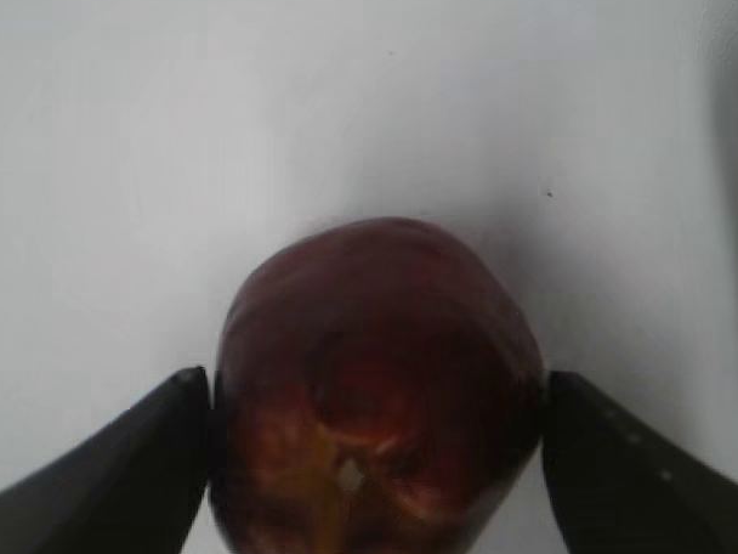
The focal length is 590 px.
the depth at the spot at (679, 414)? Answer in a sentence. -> Its depth is about 0.172 m.
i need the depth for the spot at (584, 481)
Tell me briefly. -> Maybe 0.101 m.
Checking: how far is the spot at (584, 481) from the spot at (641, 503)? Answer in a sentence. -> They're about 0.019 m apart.
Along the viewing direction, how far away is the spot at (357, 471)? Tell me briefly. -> About 0.087 m from the camera.
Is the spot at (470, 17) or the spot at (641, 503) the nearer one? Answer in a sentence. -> The spot at (641, 503) is in front.
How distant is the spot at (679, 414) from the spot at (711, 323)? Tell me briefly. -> Around 0.027 m.
